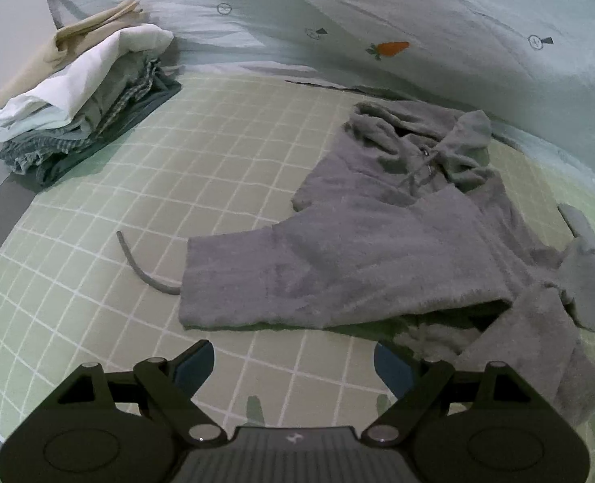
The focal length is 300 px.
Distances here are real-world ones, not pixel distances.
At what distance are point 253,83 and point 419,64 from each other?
0.304 metres

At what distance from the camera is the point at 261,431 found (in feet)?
0.185

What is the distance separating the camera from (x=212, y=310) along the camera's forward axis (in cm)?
24.2

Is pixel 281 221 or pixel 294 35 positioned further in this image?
pixel 294 35

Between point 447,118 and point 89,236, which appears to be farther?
point 447,118

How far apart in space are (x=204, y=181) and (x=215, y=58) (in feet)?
1.270

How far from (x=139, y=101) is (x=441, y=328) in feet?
1.809

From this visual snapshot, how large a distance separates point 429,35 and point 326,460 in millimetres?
551

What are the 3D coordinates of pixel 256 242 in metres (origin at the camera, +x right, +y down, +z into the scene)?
(-0.039, 0.001, 0.289)

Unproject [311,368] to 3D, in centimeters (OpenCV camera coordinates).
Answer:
(1.1, 9.9, 22.1)

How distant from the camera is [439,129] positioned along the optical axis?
40.6 cm

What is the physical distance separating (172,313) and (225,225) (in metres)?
0.106

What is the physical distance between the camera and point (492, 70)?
38.3cm

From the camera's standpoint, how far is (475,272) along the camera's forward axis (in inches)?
8.08

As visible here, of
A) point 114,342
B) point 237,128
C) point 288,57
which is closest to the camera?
point 114,342

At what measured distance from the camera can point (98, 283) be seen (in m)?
0.257

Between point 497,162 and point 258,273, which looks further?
point 497,162

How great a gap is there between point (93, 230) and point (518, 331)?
438 mm

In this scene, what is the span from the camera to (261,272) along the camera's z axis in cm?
26.7

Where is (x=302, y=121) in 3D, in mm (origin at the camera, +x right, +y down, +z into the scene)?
(8, -184, 437)

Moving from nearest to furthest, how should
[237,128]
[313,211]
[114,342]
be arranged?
[114,342] → [313,211] → [237,128]

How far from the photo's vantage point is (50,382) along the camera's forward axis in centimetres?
18.8

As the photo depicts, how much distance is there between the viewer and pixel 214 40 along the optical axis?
0.509 meters
